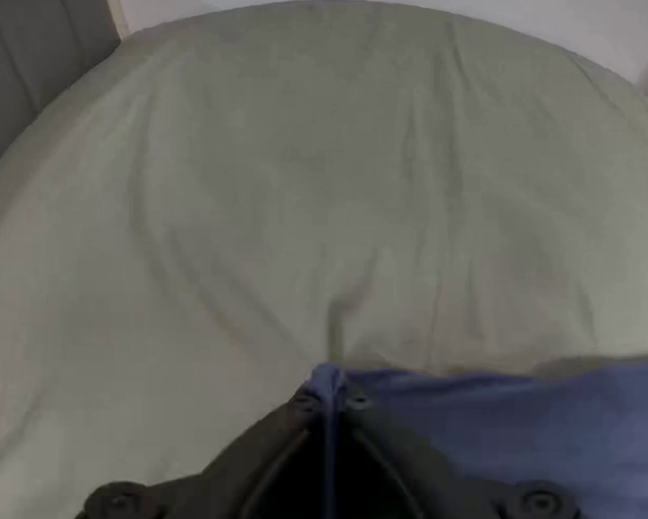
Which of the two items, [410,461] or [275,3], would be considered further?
[275,3]

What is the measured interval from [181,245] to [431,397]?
0.155m

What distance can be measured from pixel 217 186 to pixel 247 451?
6.20 inches

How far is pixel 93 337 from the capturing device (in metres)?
0.128

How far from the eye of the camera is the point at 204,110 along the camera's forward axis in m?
0.237

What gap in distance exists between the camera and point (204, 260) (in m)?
0.152

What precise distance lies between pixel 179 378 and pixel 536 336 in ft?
0.572

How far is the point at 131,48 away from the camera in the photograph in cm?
44.1

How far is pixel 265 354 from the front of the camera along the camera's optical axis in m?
0.126

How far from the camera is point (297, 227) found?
162 millimetres

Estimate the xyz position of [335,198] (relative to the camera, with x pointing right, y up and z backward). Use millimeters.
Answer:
(6, 35, -173)

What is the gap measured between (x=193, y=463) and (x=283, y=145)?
0.196 m

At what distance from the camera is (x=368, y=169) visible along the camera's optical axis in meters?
0.187

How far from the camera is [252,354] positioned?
0.126 meters

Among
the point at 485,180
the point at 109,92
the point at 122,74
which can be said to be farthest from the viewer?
the point at 122,74

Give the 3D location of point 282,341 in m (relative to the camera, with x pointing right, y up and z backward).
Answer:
(-0.019, -0.036, -0.129)

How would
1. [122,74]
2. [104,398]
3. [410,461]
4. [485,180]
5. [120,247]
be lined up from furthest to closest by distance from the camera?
[122,74], [485,180], [120,247], [104,398], [410,461]

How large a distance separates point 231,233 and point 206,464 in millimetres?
116

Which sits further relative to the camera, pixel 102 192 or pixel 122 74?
pixel 122 74

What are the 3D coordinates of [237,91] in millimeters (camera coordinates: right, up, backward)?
(-84, 161, -253)

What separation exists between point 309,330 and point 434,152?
15.2 cm

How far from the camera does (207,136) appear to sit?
21.2cm
